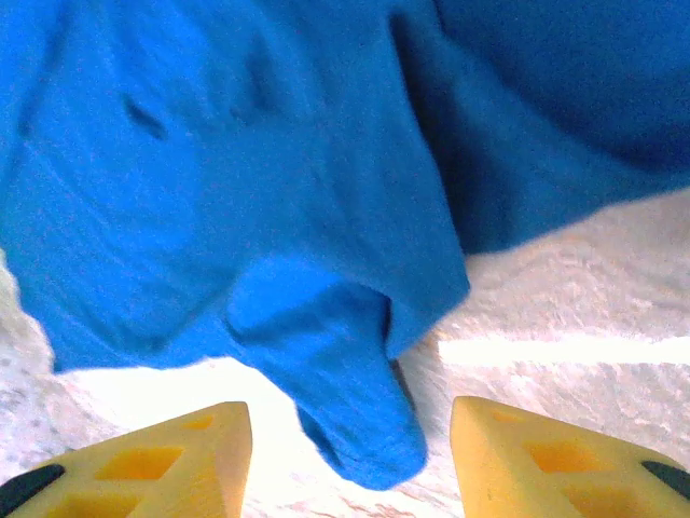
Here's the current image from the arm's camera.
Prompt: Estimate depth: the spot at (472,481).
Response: 81 mm

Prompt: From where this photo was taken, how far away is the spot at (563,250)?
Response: 129 mm

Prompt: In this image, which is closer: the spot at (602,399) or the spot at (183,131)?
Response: the spot at (602,399)

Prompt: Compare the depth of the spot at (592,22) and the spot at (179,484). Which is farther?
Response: the spot at (592,22)

